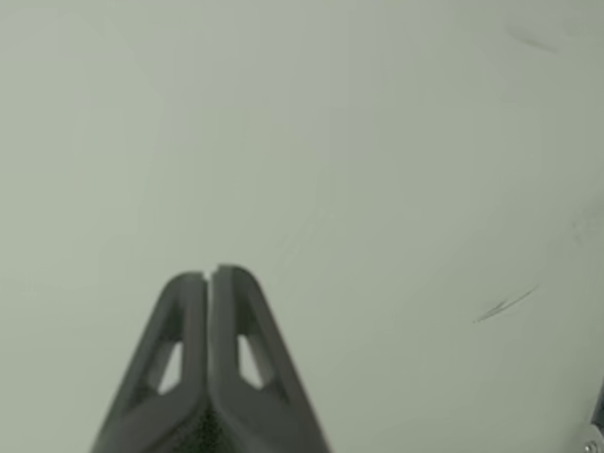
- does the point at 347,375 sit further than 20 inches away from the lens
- Yes
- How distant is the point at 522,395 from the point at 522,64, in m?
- Close to 0.366 metres.
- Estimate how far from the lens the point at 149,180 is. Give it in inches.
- The camera is 23.5 inches from the point at 149,180.
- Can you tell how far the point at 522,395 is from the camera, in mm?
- It's 830 millimetres away.
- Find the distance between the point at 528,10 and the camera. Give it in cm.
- The point at 528,10 sits about 59.6 centimetres away.
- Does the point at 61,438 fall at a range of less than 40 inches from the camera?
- Yes
